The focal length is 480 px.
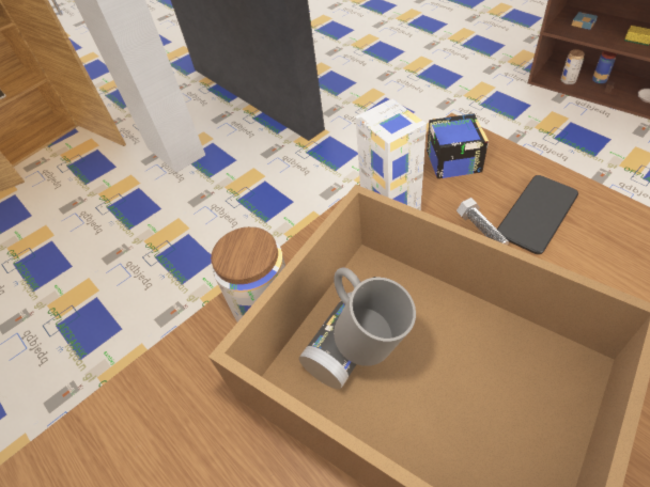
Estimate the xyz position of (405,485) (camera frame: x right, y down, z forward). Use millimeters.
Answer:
(72, 215, 435)

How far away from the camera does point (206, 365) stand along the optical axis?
0.660m

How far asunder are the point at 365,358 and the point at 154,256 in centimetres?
136.9

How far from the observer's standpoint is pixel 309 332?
0.670m

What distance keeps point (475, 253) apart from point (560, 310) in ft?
0.411

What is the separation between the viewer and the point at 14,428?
1420 millimetres

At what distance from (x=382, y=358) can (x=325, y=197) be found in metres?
1.329

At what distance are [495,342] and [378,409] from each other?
0.178 meters

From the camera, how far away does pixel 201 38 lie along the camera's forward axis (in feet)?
7.296

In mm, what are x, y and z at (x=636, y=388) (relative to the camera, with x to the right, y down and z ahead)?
(305, 142, 461)

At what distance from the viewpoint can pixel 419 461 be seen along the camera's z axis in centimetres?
55.3

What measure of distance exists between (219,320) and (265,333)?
0.419 feet

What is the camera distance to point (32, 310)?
5.468 ft

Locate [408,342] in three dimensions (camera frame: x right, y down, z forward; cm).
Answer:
(11.2, 13.2, 64.4)

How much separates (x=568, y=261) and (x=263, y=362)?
462 mm

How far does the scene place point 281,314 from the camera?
0.615 metres

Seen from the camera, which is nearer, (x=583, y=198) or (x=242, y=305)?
(x=242, y=305)

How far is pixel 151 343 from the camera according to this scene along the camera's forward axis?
153.9 centimetres

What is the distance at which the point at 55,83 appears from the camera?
2.100 m
